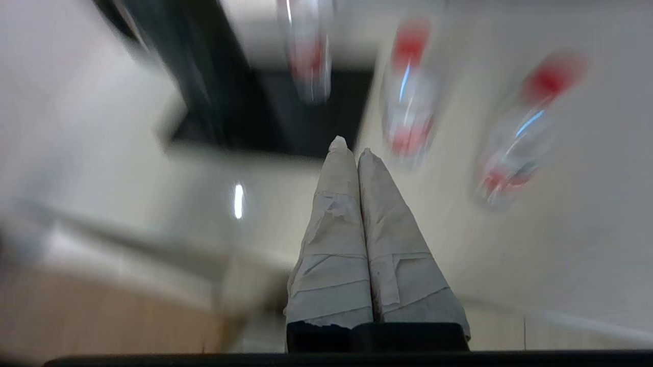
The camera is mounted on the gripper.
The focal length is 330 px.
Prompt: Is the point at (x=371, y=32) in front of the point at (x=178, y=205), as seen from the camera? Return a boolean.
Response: false

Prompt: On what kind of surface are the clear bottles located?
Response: On a pale, glossy surface.

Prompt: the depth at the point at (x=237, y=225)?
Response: The picture puts the point at (x=237, y=225) at a depth of 18.7 inches.

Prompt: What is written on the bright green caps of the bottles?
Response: The caps are red, not green.

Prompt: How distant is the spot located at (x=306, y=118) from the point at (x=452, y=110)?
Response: As the crow flies, the point at (x=452, y=110) to the spot located at (x=306, y=118) is 9.3 inches.

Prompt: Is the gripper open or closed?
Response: Closed, or very nearly so.

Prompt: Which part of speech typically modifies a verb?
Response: An adverb.

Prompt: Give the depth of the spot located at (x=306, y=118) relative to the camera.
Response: The estimated depth of the spot located at (x=306, y=118) from the camera is 21.7 inches.

